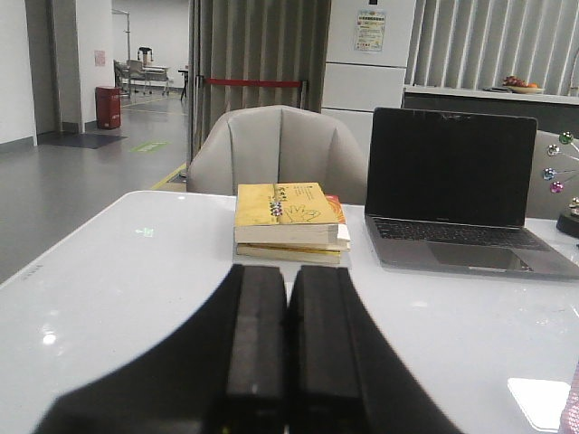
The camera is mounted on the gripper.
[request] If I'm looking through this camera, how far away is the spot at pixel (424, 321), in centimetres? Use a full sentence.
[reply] The camera sees the spot at pixel (424, 321) at a depth of 51.8 cm.
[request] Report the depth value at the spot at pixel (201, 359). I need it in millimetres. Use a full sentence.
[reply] Measured from the camera, the spot at pixel (201, 359) is 78 mm away.
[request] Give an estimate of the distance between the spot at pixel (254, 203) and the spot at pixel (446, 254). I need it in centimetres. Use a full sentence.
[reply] The estimated distance from the spot at pixel (446, 254) to the spot at pixel (254, 203) is 31.0 cm.
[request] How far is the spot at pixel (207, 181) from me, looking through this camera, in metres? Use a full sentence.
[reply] The spot at pixel (207, 181) is at a depth of 1.129 m.
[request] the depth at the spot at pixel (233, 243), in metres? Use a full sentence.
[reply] The depth of the spot at pixel (233, 243) is 0.704 m.
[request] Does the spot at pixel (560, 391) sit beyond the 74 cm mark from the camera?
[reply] No
